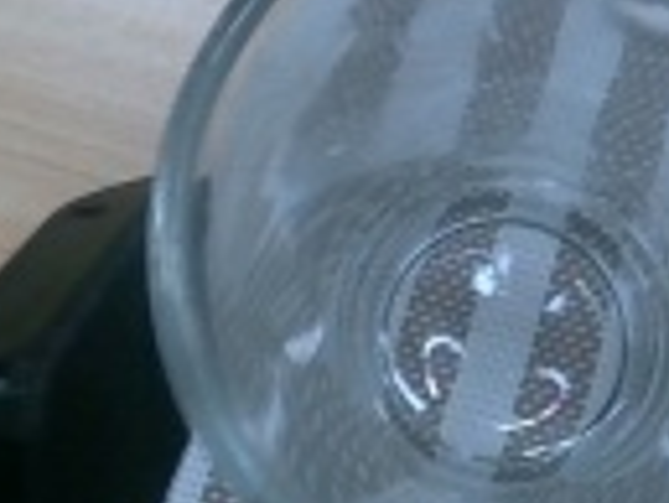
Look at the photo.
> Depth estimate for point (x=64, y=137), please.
Depth: 20 centimeters.
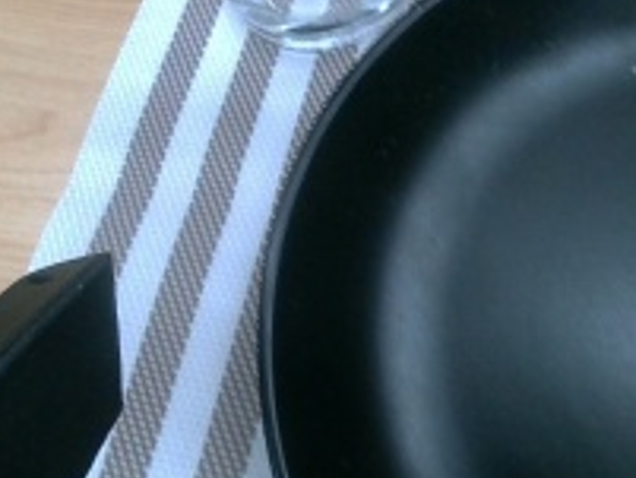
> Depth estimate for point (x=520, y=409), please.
Depth: 15 centimeters.
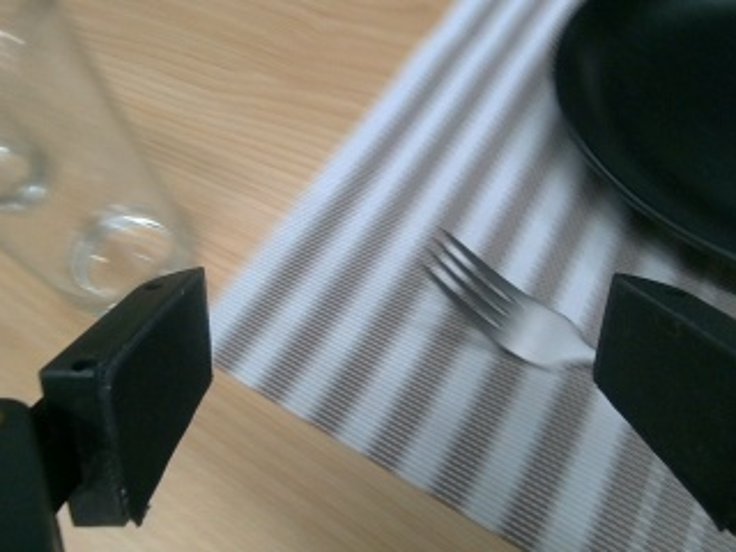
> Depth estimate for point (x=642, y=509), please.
Depth: 15 centimeters.
